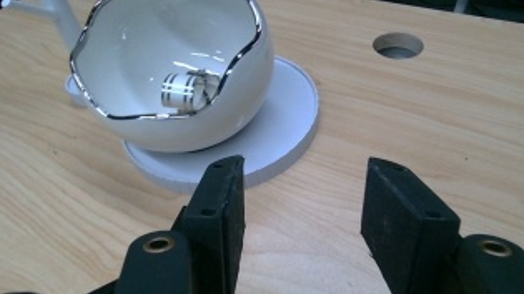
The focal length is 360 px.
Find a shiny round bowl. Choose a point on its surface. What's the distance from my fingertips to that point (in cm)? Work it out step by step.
Where the fingertips would meet: pixel (304, 195), depth ≈ 11.2 cm
Shiny round bowl: pixel (172, 55), depth ≈ 30.5 cm
Forward = object depth − fingertip depth = 30.5 − 11.2 = 19.3 cm
Right of the fingertips ≈ -9.6 cm
Down from the fingertips ≈ -10.7 cm
Total distance = √(forward² + right² + down²) = √(19.3² + (-9.6)² + (-10.7)²) = 24.1 cm
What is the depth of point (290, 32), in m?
0.403
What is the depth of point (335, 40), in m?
0.382
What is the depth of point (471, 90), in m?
0.312
